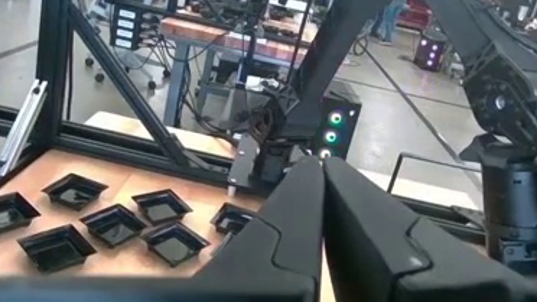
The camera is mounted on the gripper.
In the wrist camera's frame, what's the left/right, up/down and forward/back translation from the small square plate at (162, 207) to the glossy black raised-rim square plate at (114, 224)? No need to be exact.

Left by 2 inches, down by 0 inches and back by 2 inches.

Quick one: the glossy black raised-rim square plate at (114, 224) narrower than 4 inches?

Yes.

